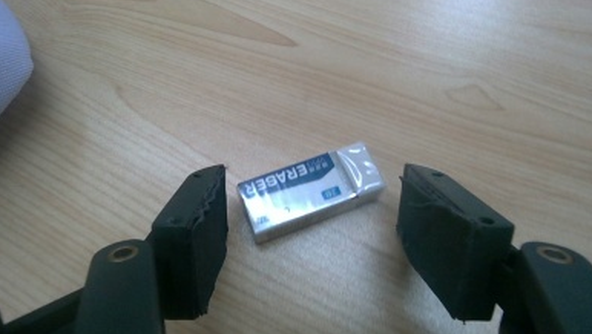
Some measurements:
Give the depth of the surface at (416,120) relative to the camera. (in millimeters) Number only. 126
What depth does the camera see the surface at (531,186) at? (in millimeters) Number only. 115
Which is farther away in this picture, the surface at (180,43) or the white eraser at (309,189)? surface at (180,43)
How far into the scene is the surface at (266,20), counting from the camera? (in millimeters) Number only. 147
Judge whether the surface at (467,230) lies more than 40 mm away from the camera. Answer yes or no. Yes.
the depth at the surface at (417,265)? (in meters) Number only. 0.085
